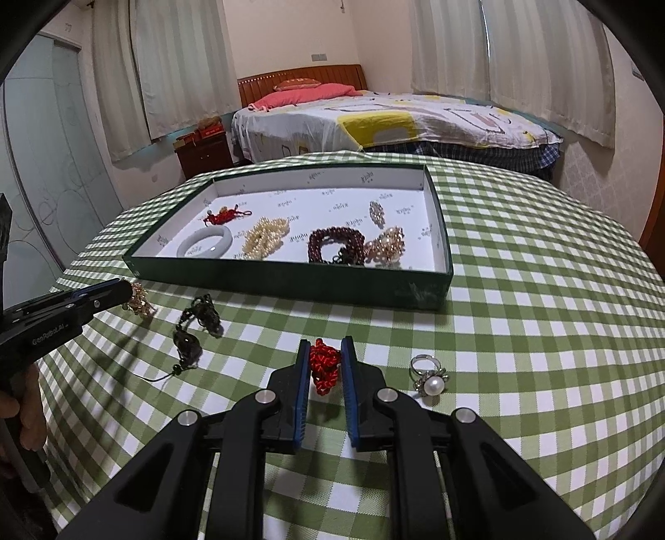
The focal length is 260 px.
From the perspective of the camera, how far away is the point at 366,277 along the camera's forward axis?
0.157 meters

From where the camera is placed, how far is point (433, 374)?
11.8 centimetres

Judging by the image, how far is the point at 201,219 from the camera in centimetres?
33.0

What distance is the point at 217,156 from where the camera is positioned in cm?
183.8

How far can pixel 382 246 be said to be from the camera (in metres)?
0.192

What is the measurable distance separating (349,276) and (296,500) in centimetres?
13.3

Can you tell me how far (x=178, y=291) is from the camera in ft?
0.721

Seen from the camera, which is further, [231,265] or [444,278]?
[231,265]

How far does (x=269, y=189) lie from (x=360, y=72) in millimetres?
2821

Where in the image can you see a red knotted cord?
(323, 366)

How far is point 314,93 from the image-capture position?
1.683 meters

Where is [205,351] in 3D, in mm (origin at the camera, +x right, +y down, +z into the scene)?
(-86, 48, 165)

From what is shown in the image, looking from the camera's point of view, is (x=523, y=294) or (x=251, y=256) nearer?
(x=523, y=294)

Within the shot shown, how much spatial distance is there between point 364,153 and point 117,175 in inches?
101.41

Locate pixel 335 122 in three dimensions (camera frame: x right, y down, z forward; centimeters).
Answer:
(2.6, -37.1, 49.7)

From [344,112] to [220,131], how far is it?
1.697 meters

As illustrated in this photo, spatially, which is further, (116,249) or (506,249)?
(116,249)

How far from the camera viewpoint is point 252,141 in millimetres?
1381
